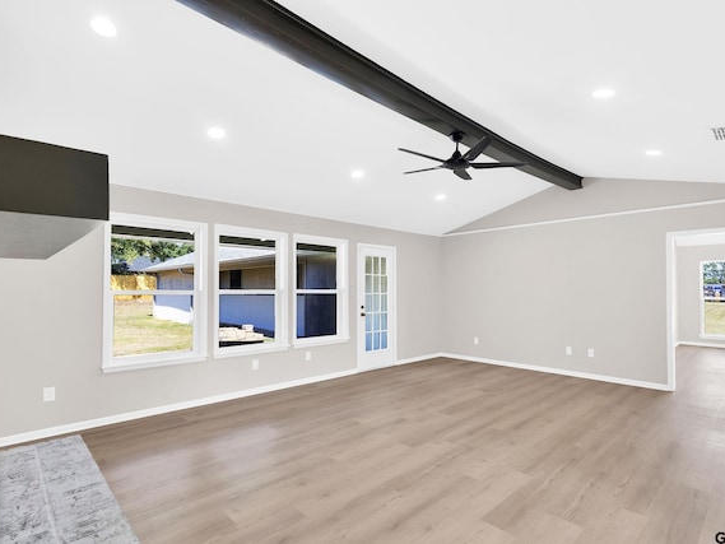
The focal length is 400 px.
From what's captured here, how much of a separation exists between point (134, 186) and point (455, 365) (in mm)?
5608

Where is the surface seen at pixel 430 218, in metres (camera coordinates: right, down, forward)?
(1.21, -0.95, 7.17)

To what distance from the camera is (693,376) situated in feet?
20.2

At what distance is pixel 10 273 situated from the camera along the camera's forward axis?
3.76 m

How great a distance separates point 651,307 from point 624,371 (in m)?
0.99

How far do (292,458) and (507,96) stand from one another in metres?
3.50

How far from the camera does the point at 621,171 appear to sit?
5455mm

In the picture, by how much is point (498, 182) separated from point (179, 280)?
15.4 feet

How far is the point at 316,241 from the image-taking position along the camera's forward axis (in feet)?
20.3

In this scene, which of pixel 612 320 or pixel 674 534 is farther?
pixel 612 320

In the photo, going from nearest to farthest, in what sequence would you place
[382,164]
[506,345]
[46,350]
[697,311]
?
[46,350]
[382,164]
[506,345]
[697,311]

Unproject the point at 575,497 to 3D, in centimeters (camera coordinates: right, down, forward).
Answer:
(143, 151, 267)

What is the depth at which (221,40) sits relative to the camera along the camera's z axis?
2669mm

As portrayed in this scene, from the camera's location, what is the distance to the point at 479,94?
11.1 ft

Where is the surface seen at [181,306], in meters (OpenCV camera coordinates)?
(-2.19, 0.42, 4.93)

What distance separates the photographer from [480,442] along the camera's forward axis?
11.9ft

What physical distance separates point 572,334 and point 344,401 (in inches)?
151

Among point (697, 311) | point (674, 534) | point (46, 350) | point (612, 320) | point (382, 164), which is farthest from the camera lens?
point (697, 311)

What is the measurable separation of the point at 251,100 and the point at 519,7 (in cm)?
215

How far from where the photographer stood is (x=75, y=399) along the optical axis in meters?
4.03

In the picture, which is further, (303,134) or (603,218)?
(603,218)

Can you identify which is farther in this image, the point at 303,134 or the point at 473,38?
the point at 303,134

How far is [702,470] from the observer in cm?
300
